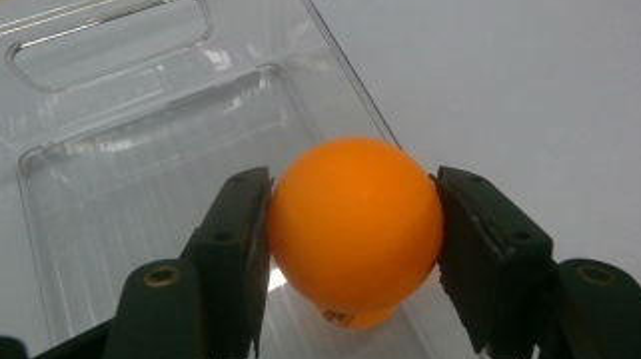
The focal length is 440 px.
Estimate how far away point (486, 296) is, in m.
0.07
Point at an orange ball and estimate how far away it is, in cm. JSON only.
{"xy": [354, 214], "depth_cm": 8.4}
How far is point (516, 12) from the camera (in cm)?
27.3
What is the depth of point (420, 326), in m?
0.20
